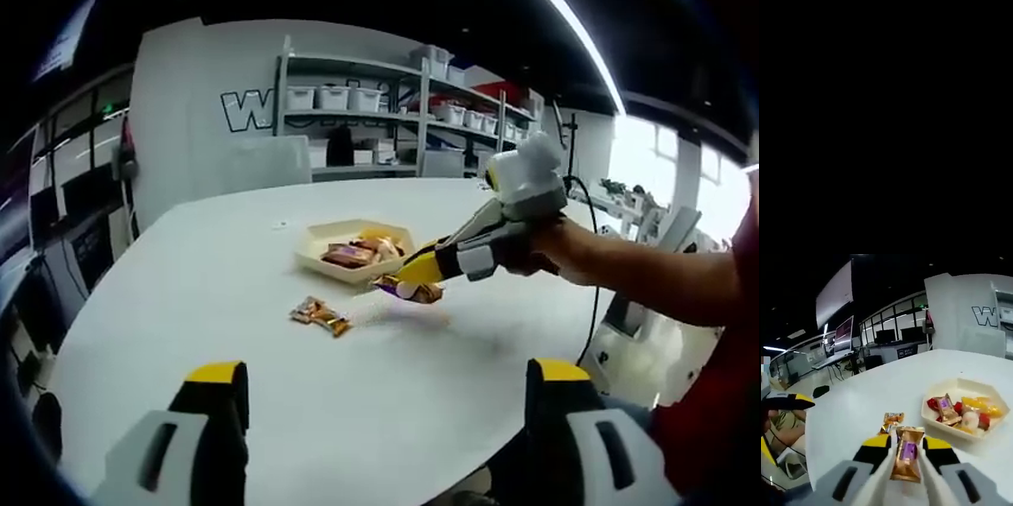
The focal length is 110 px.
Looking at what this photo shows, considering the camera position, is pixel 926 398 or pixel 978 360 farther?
pixel 978 360

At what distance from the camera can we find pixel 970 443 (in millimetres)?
122

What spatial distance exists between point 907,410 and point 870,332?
18.638ft

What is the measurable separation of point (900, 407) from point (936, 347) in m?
2.54

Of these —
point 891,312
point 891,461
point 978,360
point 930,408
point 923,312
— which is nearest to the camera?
point 891,461

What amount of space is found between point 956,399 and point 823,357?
6562 millimetres

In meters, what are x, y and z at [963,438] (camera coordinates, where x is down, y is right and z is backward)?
(0.105, 0.130, -0.138)

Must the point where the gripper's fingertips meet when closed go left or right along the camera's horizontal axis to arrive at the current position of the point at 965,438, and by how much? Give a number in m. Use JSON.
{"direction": "right", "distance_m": 0.090}

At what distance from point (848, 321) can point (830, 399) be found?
0.55 metres

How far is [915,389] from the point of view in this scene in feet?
1.12

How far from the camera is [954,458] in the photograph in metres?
0.05

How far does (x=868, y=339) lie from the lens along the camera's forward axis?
556.3cm

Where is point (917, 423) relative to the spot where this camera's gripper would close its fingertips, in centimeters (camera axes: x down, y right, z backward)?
(3.0, 2.9, -8.7)

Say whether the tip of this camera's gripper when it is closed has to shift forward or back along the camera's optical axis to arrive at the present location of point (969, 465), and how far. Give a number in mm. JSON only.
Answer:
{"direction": "back", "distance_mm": 84}

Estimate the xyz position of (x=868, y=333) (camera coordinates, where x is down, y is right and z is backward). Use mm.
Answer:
(-2457, -1048, -5371)

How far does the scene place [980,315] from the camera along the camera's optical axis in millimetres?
1376

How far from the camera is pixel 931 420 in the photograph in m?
0.17

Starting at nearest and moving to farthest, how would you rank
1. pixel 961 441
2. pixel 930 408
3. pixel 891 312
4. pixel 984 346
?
1. pixel 961 441
2. pixel 930 408
3. pixel 984 346
4. pixel 891 312

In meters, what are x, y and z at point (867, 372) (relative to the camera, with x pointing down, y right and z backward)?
(-0.041, -0.110, -0.624)

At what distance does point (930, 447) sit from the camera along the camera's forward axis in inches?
2.83

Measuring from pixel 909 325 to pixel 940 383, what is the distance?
3842mm

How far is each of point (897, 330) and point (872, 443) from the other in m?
4.46

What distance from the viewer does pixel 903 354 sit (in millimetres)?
2246

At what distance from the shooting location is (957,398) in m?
0.24

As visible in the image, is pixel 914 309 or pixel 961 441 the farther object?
pixel 914 309

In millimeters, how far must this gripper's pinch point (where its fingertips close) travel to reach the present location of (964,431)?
92

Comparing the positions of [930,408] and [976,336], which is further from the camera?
[976,336]
